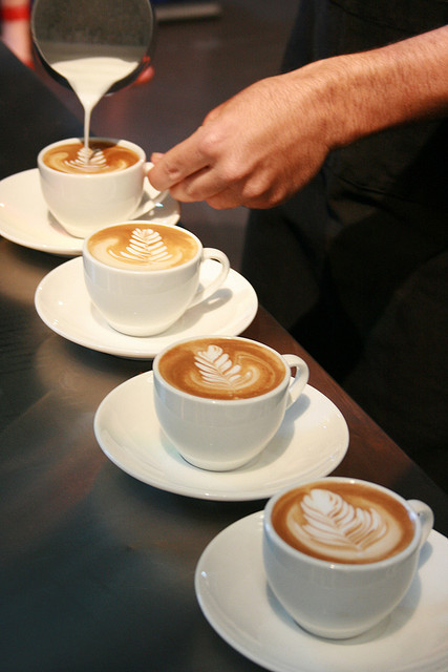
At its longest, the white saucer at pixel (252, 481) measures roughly 16.6 cm.
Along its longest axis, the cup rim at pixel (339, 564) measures 8.5 cm.
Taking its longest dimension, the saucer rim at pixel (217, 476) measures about 15.2 cm.
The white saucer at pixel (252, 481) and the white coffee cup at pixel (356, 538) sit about 12.9 cm from each other.
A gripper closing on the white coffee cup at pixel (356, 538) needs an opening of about 9.8 cm.
